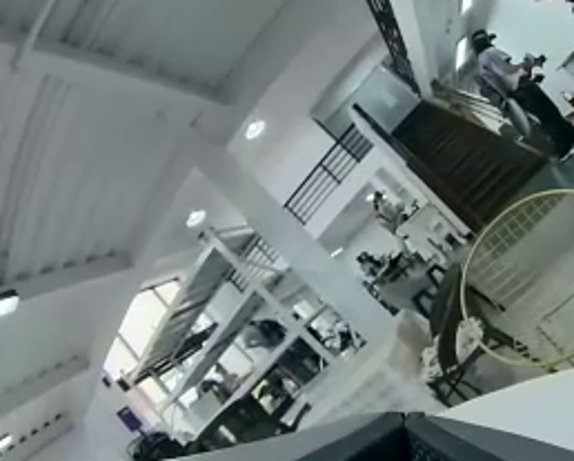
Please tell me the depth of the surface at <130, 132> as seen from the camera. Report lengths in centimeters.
~241.2 centimeters.
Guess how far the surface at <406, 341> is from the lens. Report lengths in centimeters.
~127.6 centimeters.
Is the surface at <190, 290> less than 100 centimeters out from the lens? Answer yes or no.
No.
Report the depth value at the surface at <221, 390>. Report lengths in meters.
~2.656 meters.
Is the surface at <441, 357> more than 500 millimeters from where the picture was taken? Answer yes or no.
Yes.
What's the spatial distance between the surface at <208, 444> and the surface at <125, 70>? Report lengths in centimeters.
~202.0 centimeters.
